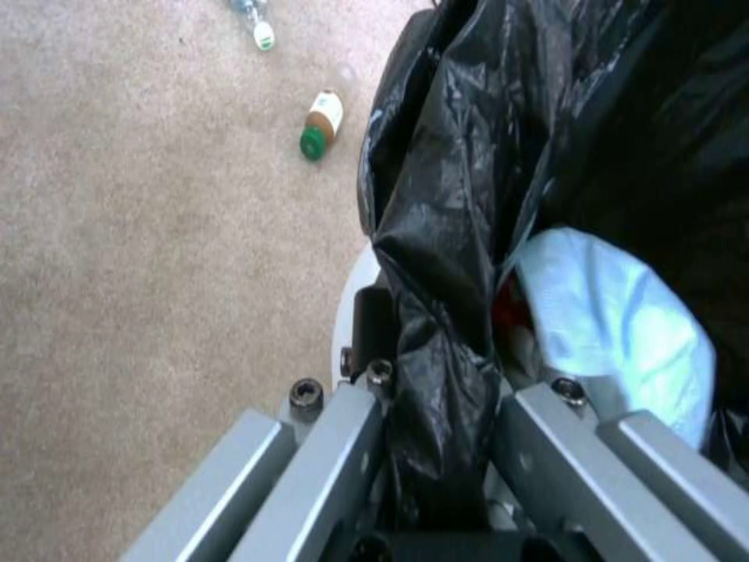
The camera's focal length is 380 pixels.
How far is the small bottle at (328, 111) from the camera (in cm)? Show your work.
Real size ≈ 5.1 cm
Edge pixels: (312, 104), (342, 118)
Size in the image = √((342 − 312)² + (118 − 104)²) = 33 px
Distance from the camera = focal length × real size ÷ size in the image = 380 × 5.1 ÷ 33 = 58.7 cm
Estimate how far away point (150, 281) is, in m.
0.466
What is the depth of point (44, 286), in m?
0.422
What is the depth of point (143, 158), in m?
0.527
